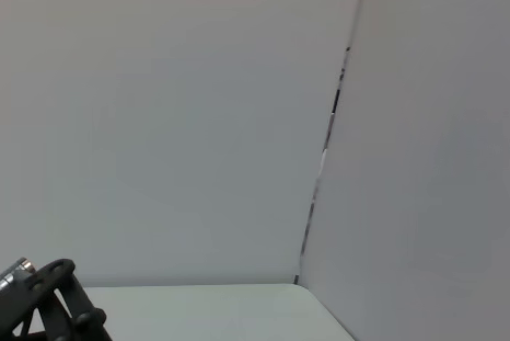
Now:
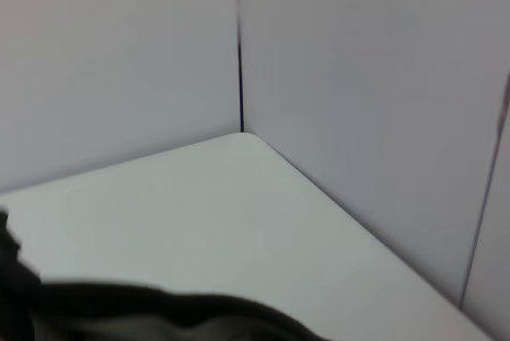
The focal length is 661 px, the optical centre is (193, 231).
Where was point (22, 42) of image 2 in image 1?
[116, 150]
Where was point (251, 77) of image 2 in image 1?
[318, 234]
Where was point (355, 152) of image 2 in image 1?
[419, 329]
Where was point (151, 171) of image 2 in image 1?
[202, 300]
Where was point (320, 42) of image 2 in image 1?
[402, 214]
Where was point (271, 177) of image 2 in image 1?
[322, 334]
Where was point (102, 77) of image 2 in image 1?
[179, 199]
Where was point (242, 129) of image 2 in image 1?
[296, 282]
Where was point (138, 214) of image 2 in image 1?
[184, 339]
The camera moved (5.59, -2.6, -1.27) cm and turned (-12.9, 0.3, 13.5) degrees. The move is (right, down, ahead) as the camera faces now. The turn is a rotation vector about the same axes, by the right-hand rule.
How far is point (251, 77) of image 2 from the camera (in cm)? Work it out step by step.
Match in image 1: (318, 234)
Lens distortion: small
Without the rotation = (318, 234) rotated by (12.9, -0.3, -13.5) degrees = (297, 54)
Shift in x = 297 − 251 = 46 px
Pixels from centre = 297 − 193 = 104 px
Depth = (focal length × move right − pixels from centre × move ahead) ÷ shift = (661 × 5.59 − 104 × (-1.27)) ÷ 46 = (3694.99 − (-132.08)) ÷ 46 = 3827.07 ÷ 46 = 83.2 cm
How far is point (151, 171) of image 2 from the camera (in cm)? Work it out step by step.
Match in image 1: (202, 300)
Lens distortion: small
Without the rotation = (202, 300) rotated by (12.9, -0.3, -13.5) degrees = (197, 148)
Shift in x = 197 − 151 = 46 px
Pixels from centre = 197 − 193 = 4 px
Depth = (focal length × move right − pixels from centre × move ahead) ÷ shift = (661 × 5.59 − 4 × (-1.27)) ÷ 46 = (3694.99 − (-5.08)) ÷ 46 = 3700.07 ÷ 46 = 80.4 cm
